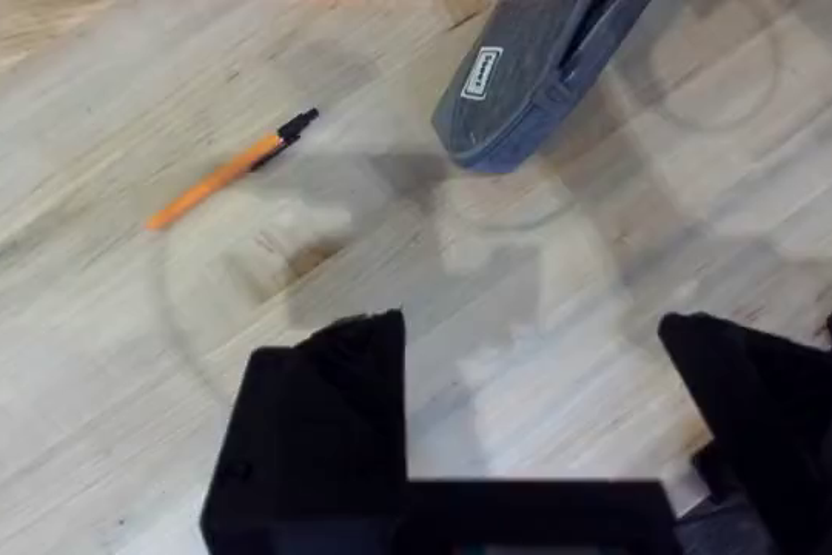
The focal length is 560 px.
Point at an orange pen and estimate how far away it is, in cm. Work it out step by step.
Position in the image: (251, 159)
Edges: (148, 227), (317, 114)
Apparent size = sqrt((317 - 148)**2 + (227 - 114)**2) = 203 px
Actual size ~ 14.7 cm
Depth = focal length * actual size / apparent size = 560 * 14.7 / 203 = 40.6 cm
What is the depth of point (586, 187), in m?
0.452
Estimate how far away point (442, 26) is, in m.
0.423
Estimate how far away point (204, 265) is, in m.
0.413
